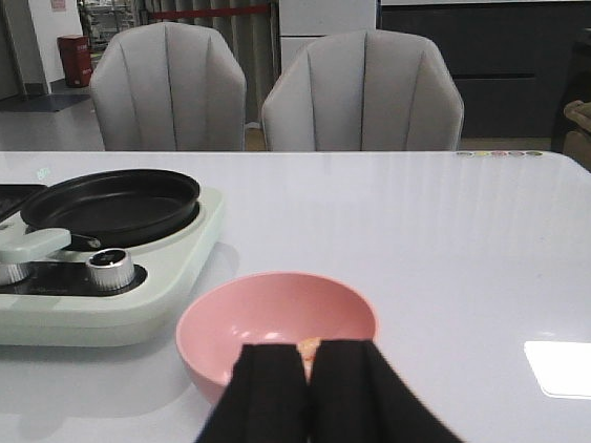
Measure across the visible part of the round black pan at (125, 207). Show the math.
Real size ~ 15.4 cm
Edge pixels: (22, 218), (196, 201)
Size in the image = sqrt((196 - 22)**2 + (218 - 201)**2) = 175 px
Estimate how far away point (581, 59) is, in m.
1.966
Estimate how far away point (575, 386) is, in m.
0.365
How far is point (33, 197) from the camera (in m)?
0.504
